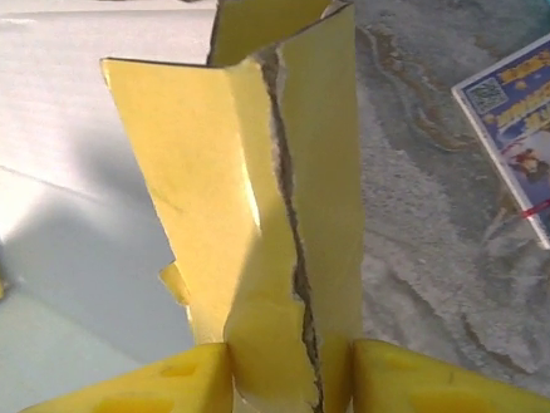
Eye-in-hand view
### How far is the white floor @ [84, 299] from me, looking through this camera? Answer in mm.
roughly 209 millimeters

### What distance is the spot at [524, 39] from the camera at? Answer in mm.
roughly 243 millimeters

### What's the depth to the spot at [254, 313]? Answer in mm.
roughly 81 millimeters

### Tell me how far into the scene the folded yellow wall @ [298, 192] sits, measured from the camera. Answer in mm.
roughly 65 millimeters

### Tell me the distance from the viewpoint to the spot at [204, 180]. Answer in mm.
roughly 71 millimeters

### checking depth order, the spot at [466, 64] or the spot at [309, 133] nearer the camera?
the spot at [309, 133]

